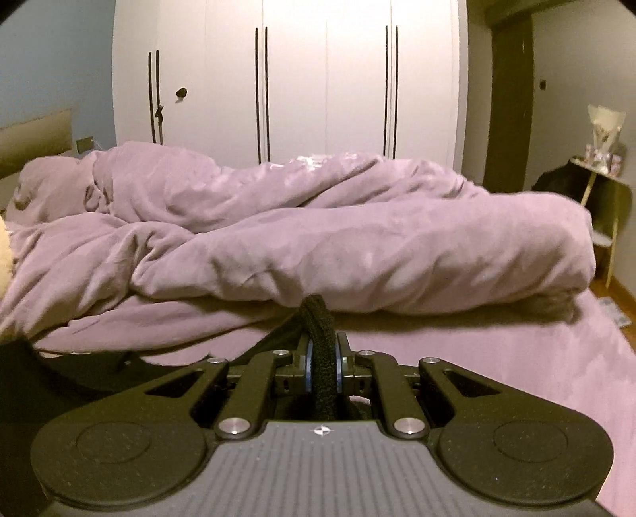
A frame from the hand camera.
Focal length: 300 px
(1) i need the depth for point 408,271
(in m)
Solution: About 0.350 meters.
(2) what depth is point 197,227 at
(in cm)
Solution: It's about 52.7 centimeters away.
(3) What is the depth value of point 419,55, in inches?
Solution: I'd estimate 53.4 inches.
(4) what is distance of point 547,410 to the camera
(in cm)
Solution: Maybe 5.1 centimeters.
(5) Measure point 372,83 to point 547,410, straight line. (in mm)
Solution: About 1838 millimeters, straight-line.
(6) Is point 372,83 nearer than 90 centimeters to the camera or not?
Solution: no
